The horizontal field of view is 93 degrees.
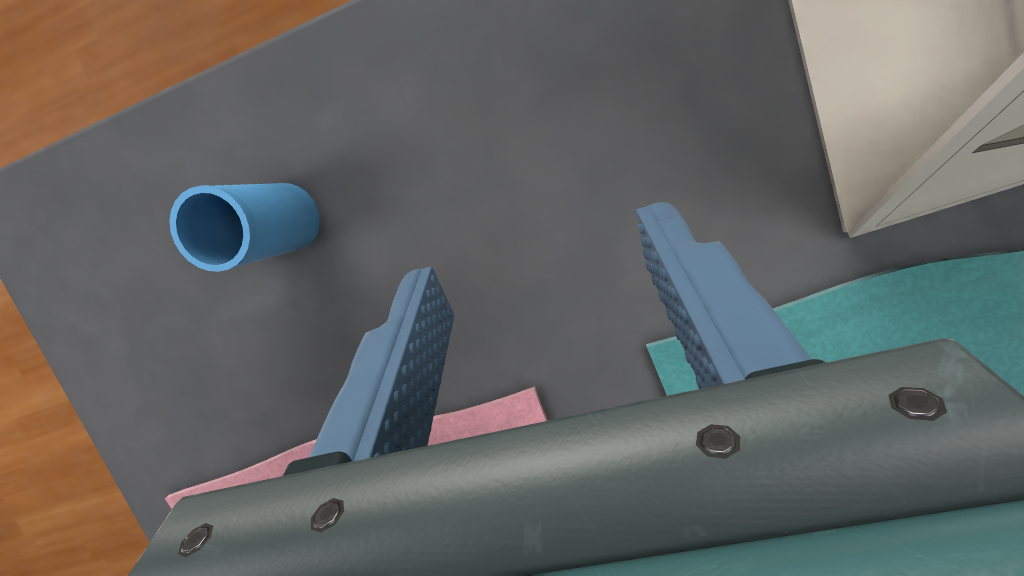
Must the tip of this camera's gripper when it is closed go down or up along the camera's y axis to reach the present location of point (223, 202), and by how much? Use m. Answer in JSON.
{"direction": "up", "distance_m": 0.035}

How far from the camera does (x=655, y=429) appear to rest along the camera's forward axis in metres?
0.060

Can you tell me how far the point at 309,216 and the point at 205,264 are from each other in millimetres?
59

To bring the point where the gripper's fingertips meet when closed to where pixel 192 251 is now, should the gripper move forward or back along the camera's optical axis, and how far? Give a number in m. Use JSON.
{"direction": "forward", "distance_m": 0.070}

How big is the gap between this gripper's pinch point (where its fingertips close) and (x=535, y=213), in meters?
0.112

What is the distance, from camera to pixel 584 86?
243 millimetres

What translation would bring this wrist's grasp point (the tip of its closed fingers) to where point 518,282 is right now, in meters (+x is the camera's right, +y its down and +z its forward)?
(-0.005, 0.004, 0.117)

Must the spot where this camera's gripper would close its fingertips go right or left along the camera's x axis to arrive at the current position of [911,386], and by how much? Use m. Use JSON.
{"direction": "right", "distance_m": 0.036}

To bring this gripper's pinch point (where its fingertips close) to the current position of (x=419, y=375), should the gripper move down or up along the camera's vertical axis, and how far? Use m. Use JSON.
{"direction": "down", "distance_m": 0.029}

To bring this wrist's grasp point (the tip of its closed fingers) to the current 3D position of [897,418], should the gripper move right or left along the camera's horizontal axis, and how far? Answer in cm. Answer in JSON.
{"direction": "right", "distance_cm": 3.2}

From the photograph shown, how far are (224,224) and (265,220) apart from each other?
0.126ft

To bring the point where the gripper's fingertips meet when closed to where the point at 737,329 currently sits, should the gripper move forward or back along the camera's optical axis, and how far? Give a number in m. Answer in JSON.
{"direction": "back", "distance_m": 0.065}

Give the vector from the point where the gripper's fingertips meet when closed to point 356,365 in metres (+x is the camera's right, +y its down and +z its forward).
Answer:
(-0.046, 0.026, -0.035)

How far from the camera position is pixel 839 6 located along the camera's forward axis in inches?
8.68

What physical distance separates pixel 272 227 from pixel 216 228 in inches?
1.36

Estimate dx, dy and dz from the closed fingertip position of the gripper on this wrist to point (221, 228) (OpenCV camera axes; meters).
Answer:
(-0.154, -0.023, 0.094)

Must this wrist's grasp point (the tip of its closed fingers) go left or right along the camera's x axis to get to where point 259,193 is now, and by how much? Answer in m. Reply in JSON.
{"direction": "left", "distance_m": 0.128}

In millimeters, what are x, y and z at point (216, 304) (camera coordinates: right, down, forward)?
(-177, 10, 294)

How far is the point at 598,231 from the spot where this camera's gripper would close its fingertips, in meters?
0.115

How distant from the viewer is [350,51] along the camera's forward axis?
9.93 inches
